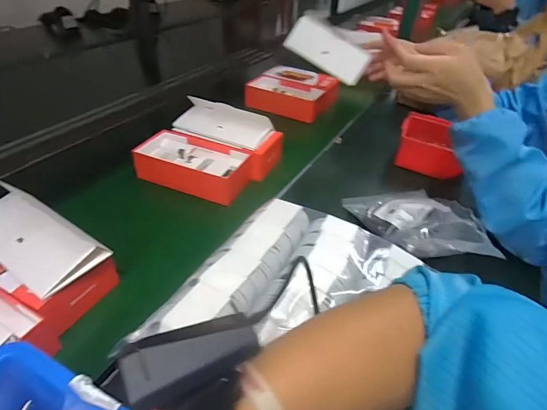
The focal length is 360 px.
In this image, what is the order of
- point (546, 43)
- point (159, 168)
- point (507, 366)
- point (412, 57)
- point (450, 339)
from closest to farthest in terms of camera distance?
1. point (507, 366)
2. point (450, 339)
3. point (412, 57)
4. point (159, 168)
5. point (546, 43)

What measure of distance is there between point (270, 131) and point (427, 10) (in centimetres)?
153.5

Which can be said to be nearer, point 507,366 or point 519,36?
point 507,366

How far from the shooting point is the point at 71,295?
1.235ft

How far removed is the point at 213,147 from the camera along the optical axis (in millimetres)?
628

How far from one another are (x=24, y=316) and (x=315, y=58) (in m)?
0.662

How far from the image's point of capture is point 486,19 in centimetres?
130.0

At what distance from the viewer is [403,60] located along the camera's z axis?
19.11 inches

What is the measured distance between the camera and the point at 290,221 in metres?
0.388

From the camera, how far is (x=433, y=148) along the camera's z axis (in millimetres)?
649

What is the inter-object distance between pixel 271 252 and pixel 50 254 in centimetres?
23.2

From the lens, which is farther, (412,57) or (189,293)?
(412,57)

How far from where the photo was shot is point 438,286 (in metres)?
0.252

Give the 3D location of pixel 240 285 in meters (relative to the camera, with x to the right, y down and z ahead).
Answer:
(-0.029, 0.072, 0.319)

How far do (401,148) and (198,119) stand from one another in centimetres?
38.3

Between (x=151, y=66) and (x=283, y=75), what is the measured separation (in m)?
0.748

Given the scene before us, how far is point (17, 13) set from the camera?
3.901 feet

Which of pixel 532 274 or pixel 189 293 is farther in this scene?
pixel 532 274

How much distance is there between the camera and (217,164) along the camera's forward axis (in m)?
0.600

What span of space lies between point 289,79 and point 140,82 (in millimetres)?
768

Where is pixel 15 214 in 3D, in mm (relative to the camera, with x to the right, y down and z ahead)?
(-296, 11, 409)

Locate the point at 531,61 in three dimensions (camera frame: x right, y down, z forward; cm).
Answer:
(56.2, -31.2, 77.8)

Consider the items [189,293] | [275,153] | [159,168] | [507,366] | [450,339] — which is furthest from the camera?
[275,153]
